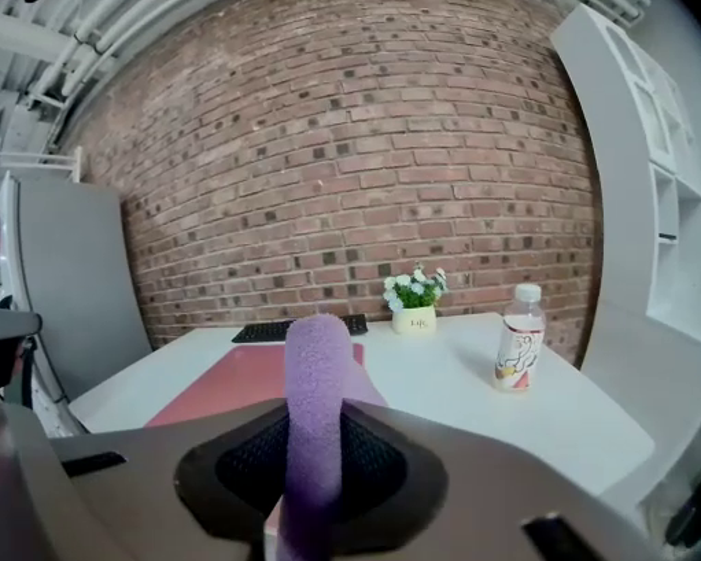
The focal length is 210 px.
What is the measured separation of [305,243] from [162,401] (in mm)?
606

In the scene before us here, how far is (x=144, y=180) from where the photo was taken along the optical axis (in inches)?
25.47

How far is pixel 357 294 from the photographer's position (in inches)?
28.06

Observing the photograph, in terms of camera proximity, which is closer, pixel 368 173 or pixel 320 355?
pixel 320 355

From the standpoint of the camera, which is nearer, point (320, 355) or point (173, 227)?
point (320, 355)

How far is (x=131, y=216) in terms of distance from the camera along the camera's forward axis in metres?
0.68

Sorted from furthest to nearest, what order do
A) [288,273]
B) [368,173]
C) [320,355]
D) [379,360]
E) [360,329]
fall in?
[288,273] → [368,173] → [360,329] → [379,360] → [320,355]

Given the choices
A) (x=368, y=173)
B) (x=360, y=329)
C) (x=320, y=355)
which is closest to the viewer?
(x=320, y=355)

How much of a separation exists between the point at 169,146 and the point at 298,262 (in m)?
0.81

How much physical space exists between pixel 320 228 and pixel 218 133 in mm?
565

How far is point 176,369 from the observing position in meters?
0.43

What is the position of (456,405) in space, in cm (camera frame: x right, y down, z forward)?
(18.1, 20.1, 29.7)

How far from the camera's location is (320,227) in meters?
0.68

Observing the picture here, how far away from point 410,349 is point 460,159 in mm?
621

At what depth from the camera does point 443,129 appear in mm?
603

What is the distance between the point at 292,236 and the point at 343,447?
0.67 meters

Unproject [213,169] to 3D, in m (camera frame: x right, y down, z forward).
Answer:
(-0.508, -0.440, 0.644)

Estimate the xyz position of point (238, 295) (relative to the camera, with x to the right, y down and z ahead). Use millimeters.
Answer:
(-436, 55, 730)

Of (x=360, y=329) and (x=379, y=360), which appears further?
(x=360, y=329)

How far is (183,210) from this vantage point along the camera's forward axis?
673 mm

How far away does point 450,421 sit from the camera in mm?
266

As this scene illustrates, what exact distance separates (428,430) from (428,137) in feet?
2.60

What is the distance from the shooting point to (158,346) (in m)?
0.80
